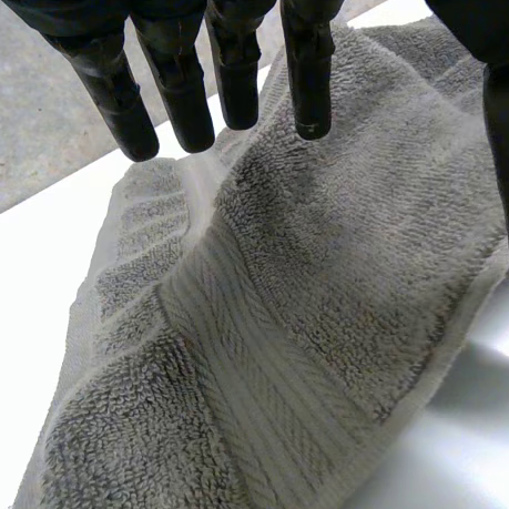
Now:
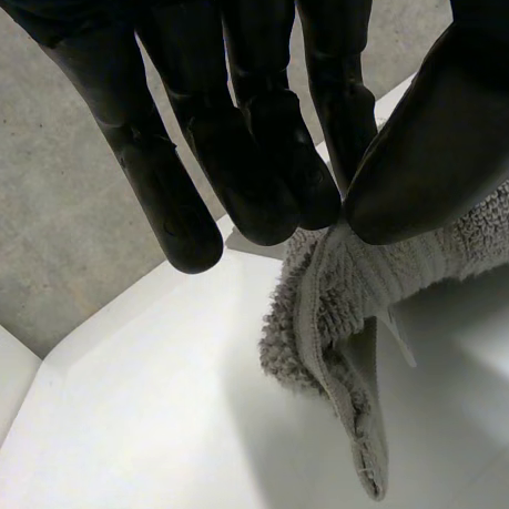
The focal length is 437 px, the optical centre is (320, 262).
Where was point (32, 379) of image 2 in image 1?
out of view
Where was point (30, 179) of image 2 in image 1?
out of view
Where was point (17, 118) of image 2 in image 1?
out of view
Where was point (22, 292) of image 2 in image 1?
out of view
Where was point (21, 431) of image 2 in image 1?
out of view
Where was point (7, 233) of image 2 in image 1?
out of view
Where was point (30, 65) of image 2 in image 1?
out of view
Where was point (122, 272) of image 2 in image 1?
out of view
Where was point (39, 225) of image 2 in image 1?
out of view
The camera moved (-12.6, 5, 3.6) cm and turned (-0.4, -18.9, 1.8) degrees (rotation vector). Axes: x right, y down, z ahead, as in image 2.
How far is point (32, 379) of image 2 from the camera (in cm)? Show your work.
Same point in image 1: out of view, so can't triangulate
Depth ≈ 50.9 cm
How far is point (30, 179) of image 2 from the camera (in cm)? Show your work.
Same point in image 1: out of view, so can't triangulate
Depth ≈ 52.6 cm
